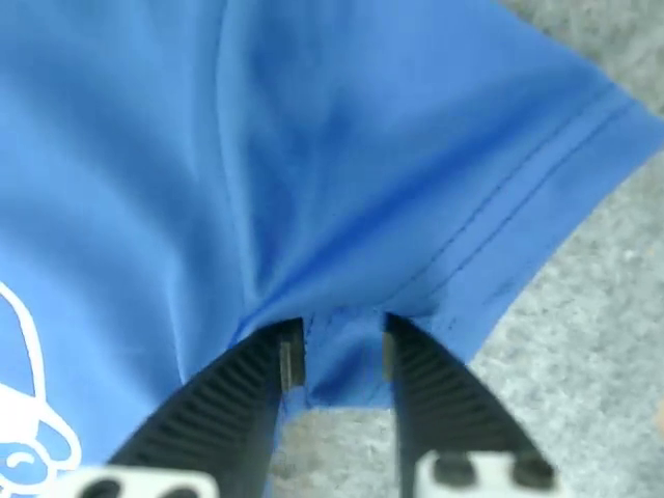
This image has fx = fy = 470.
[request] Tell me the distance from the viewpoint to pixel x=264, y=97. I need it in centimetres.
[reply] Approximately 11.0 centimetres.
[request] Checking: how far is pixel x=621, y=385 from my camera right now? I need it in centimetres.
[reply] Looks like 15.8 centimetres.
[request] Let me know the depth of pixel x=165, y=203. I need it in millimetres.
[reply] That's 122 millimetres.
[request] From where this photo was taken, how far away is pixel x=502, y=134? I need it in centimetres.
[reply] Around 11.2 centimetres.
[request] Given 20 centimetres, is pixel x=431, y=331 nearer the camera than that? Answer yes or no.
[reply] Yes
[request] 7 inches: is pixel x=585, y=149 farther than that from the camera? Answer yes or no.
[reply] No
